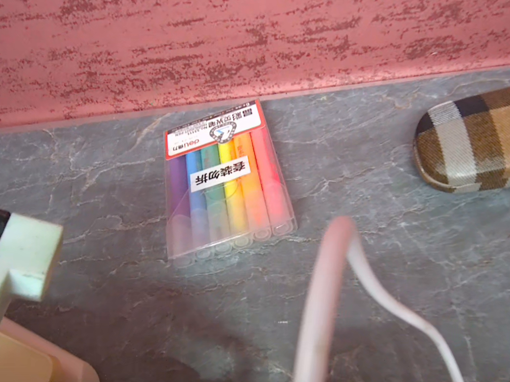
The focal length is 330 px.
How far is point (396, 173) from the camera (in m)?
0.253
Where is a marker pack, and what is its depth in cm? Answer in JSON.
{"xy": [228, 178], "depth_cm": 26.5}
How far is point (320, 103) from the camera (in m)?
0.311
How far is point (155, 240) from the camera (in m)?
0.269
